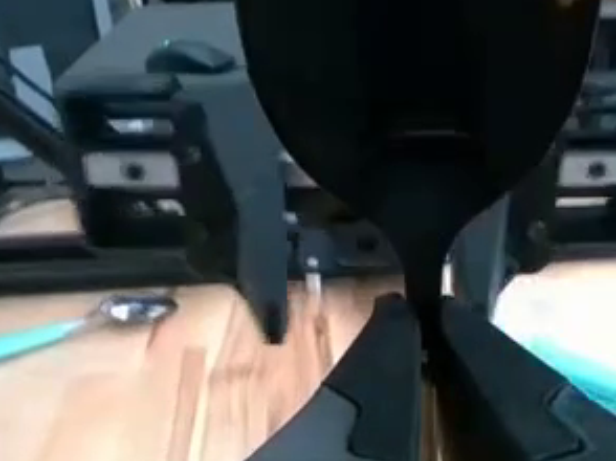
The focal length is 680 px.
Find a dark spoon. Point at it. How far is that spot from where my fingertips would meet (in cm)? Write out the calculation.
Where the fingertips would meet: at (433, 322), depth ≈ 10.9 cm
Dark spoon: at (418, 7), depth ≈ 8.9 cm
Forward = object depth - fingertip depth = 8.9 - 10.9 = -2.0 cm
Right of the fingertips ≈ -0.4 cm
Down from the fingertips ≈ -4.4 cm
Distance = √(forward² + right² + down²) = √((-2.0)² + (-0.4)² + (-4.4)²) = 4.8 cm
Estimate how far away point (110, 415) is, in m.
0.42
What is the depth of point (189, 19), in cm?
118.3
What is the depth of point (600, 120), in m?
0.21
